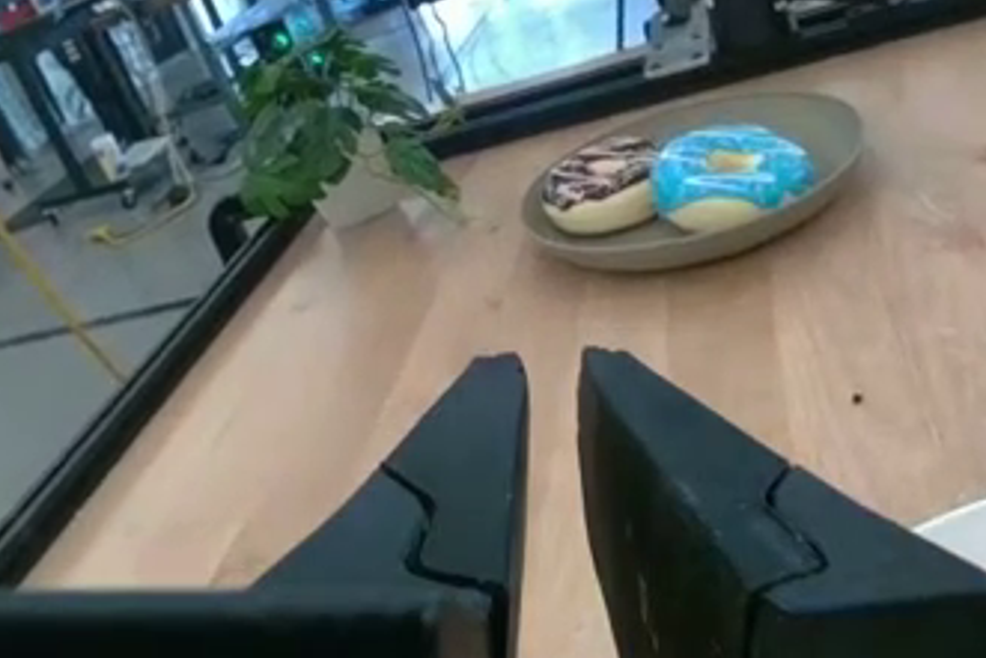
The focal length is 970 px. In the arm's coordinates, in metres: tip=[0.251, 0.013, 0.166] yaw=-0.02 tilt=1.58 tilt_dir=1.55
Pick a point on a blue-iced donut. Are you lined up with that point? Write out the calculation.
Blue-iced donut: pixel (731, 168)
Spot straight below the gripper: below the picture
Gap right in the picture ~ 0.094 m
Gap up in the picture ~ 0.379 m
Picture right, in the arm's axes = (cos(yaw), sin(yaw)) = (cos(-0.02), sin(-0.02)) = (1.000, -0.020)
Picture up, in the arm's axes = (-sin(yaw), cos(yaw)) = (0.020, 1.000)
Move = gap right * picture right + gap up * picture up = 0.094 * (1.000, -0.020) + 0.379 * (0.020, 1.000) = (0.102, 0.377) m
Goal = tip + move = (0.251, 0.013) + (0.102, 0.377) = (0.353, 0.390) m
Length of the move = sqrt(0.102**2 + 0.377**2) = 0.391 m
Lined up (within 0.02 m)? 0.391 >= 0.02, so no
